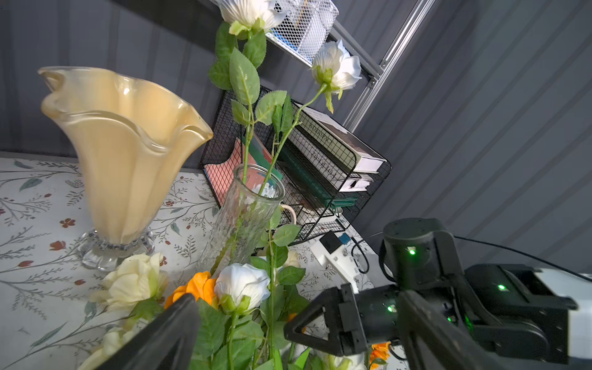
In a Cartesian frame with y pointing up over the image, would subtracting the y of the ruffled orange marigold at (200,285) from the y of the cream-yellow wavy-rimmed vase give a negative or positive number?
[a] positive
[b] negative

a

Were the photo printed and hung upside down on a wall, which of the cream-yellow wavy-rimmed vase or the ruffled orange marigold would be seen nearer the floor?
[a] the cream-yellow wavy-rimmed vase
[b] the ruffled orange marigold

a

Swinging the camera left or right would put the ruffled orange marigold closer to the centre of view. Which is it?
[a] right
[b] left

b

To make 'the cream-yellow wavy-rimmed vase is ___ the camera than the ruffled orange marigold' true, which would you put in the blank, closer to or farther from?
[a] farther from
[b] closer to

b

